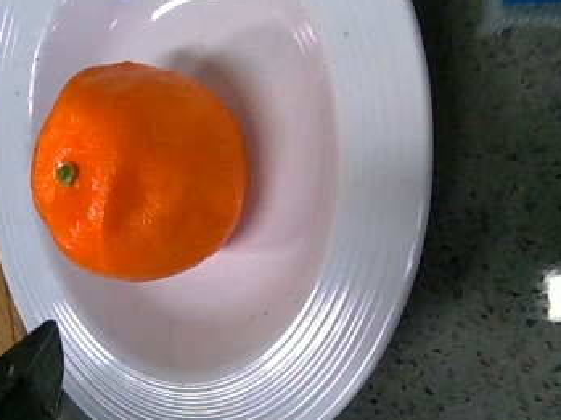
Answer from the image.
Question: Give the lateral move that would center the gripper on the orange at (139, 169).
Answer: Left: 4.3 cm

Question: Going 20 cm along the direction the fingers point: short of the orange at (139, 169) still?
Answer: No

